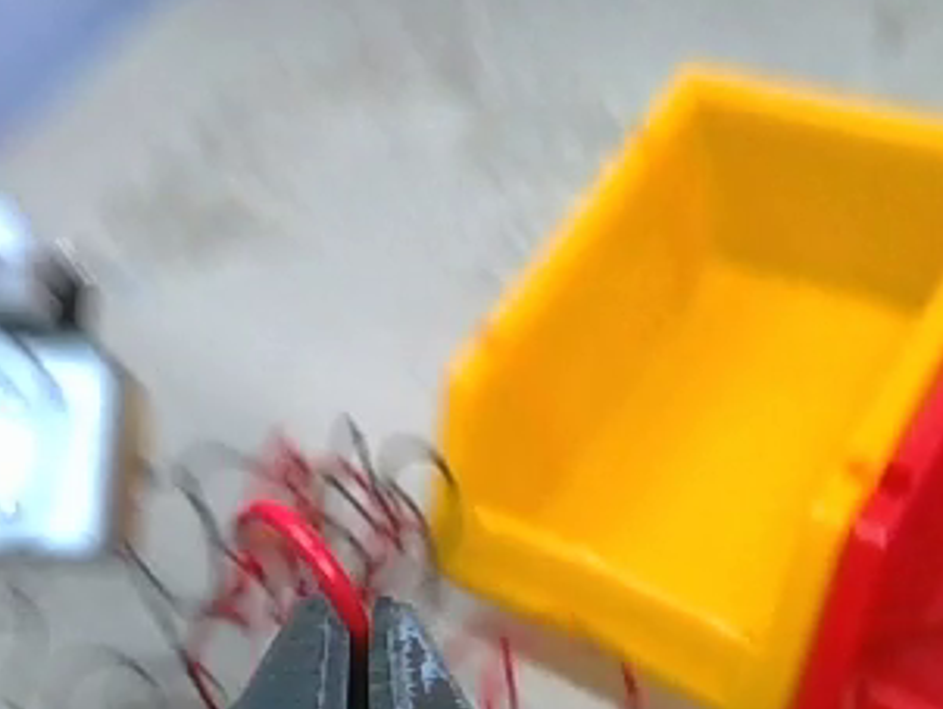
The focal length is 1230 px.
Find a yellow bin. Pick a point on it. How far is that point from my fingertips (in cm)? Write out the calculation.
Where the fingertips would meet: pixel (363, 629), depth ≈ 14.9 cm
Yellow bin: pixel (679, 407), depth ≈ 42.0 cm
Forward = object depth − fingertip depth = 42.0 − 14.9 = 27.1 cm
Right of the fingertips ≈ 10.5 cm
Down from the fingertips ≈ -4.3 cm
Distance = √(forward² + right² + down²) = √(27.1² + 10.5² + (-4.3)²) = 29.4 cm
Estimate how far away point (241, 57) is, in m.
0.629
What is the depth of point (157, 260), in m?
0.560
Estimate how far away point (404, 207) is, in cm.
52.7
